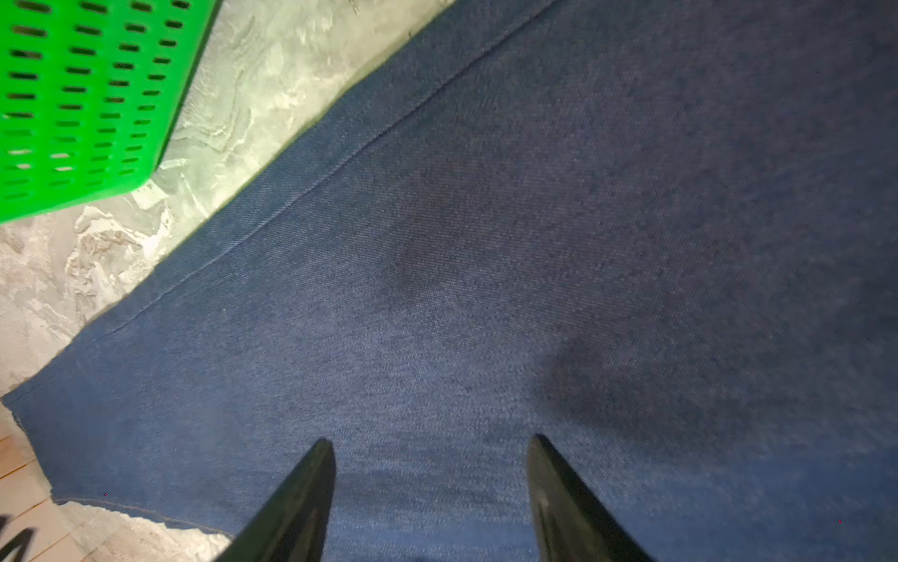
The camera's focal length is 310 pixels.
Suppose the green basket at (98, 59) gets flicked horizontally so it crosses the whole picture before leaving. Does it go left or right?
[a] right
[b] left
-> [a]
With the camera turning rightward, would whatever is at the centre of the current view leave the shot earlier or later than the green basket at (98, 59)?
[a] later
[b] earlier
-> [a]
